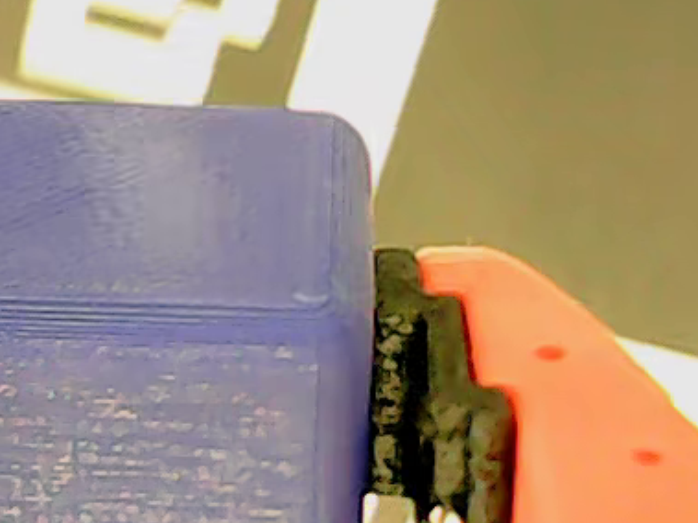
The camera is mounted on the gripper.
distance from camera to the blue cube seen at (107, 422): 10.7 cm
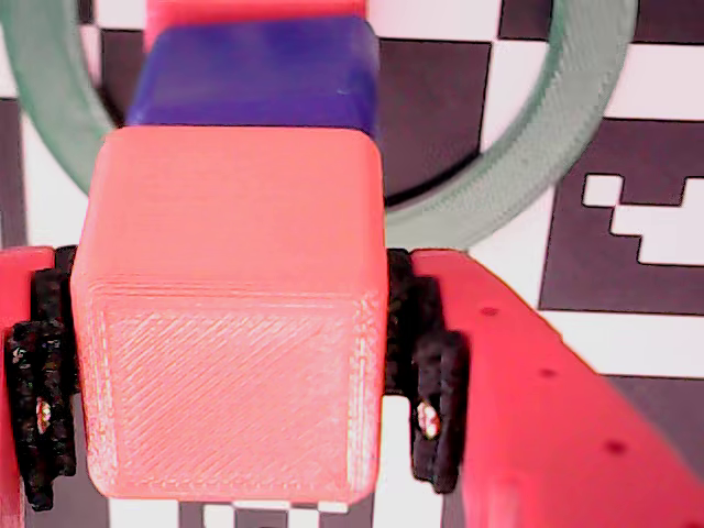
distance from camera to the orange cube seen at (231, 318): 10.1 cm
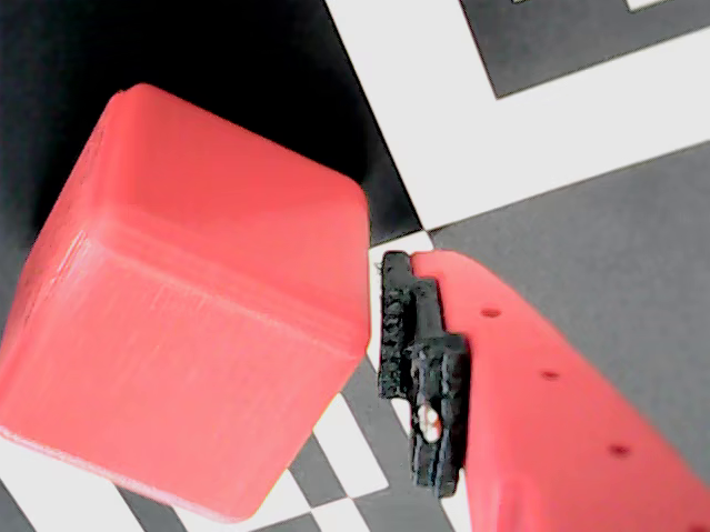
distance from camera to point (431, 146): 13.6 cm
